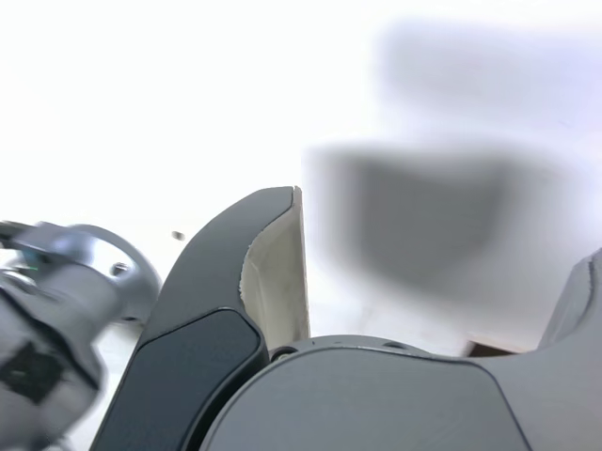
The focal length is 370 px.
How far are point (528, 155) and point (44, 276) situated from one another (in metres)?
0.345

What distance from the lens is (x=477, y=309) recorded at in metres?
0.252

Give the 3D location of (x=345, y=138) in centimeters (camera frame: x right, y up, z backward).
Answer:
(2.7, 5.1, -21.2)

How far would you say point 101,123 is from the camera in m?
0.249

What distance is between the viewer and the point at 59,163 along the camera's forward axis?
10.89 inches

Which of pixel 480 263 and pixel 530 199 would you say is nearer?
pixel 530 199

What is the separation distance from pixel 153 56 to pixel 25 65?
0.098 metres

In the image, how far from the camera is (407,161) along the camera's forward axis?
209 millimetres

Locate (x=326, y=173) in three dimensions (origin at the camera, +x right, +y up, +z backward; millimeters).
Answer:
(18, 32, -226)

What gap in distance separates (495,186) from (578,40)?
0.246ft

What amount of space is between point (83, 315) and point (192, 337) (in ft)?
0.840

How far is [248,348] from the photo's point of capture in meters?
0.065

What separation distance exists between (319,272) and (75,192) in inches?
7.95

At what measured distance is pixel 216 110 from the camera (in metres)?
0.223

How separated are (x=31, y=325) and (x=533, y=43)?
0.329 m

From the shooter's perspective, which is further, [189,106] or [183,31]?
[189,106]

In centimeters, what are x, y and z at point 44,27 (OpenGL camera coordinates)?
(-15.5, 12.1, -22.3)

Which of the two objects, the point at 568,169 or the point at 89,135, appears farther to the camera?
the point at 89,135

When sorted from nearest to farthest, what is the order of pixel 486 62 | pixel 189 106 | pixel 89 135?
pixel 486 62 → pixel 189 106 → pixel 89 135

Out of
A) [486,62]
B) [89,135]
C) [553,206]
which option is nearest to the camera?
[486,62]

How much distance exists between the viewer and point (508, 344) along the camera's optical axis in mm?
261

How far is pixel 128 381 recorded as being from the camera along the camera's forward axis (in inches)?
2.49

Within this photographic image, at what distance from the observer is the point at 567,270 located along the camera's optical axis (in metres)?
0.220
